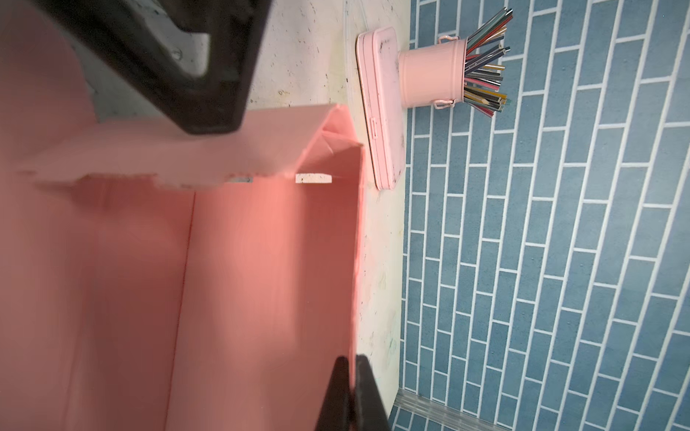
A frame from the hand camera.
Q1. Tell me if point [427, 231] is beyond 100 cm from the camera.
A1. no

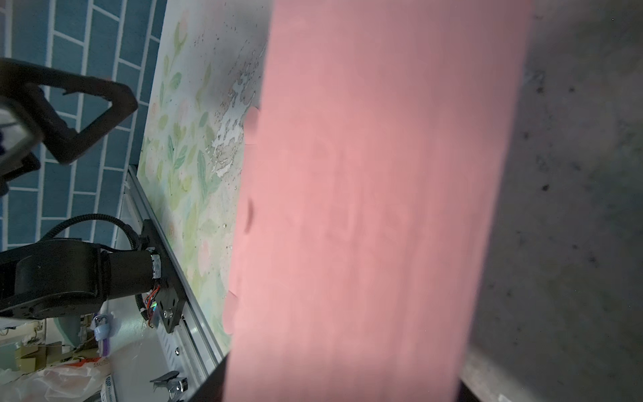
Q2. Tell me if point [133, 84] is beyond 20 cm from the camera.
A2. yes

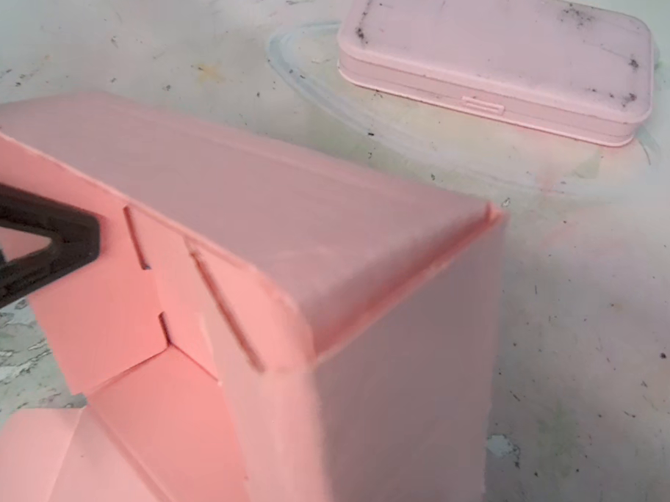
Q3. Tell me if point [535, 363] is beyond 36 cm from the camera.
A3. no

